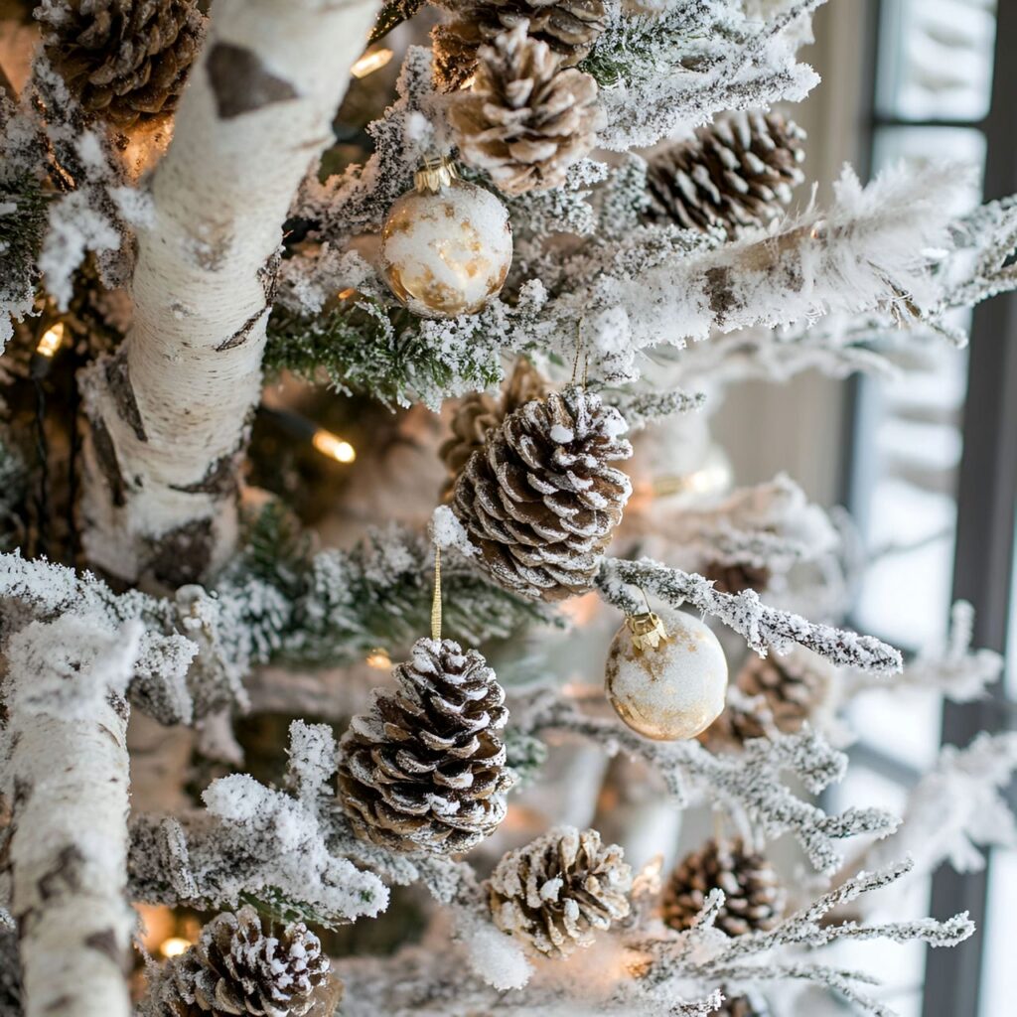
**please estimate depth for the round ball ornament at 445,245
Measure in centimeters. Digits only.**
51.7

**Do you know how wide the pine cone at 428,755 is? Measure in centimeters. Digits only.**
6.6

**What's the end-to-end length of the gold ornament hook at 436,597? Measure in centimeters. Digits only.**
3.9

